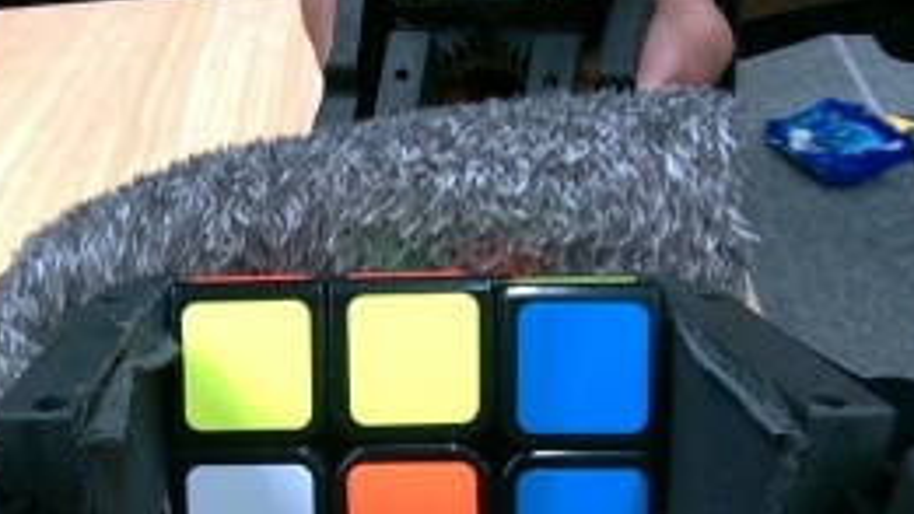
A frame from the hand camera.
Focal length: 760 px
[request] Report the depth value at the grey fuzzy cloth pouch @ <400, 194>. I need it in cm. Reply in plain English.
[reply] In camera coordinates, the grey fuzzy cloth pouch @ <400, 194> has a depth of 12.3 cm.
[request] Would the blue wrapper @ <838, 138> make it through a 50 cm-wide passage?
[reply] yes
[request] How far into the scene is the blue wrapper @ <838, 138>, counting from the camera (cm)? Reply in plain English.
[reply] The blue wrapper @ <838, 138> is at a depth of 135.9 cm.
